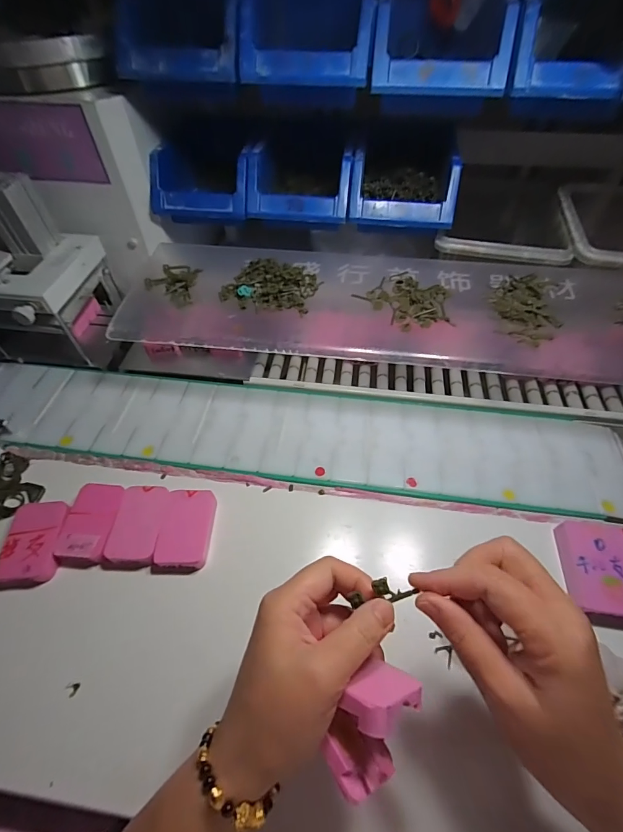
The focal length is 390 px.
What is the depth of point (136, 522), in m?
0.36
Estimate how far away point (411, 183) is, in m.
0.45
